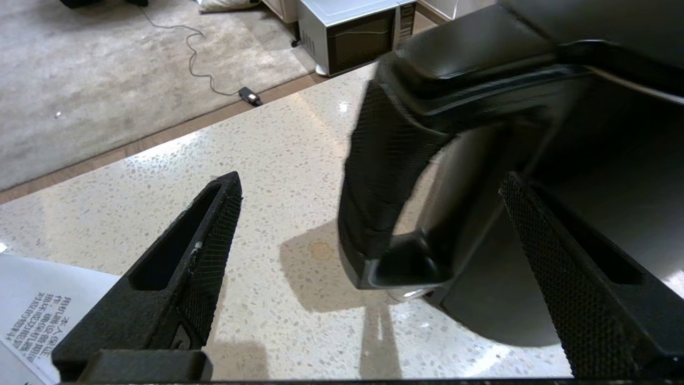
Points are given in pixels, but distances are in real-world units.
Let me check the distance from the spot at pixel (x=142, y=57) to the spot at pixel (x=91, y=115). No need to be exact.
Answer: 0.5 m.
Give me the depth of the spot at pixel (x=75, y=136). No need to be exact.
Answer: 1.5 m.
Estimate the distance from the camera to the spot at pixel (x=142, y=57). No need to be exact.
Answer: 1.8 m.
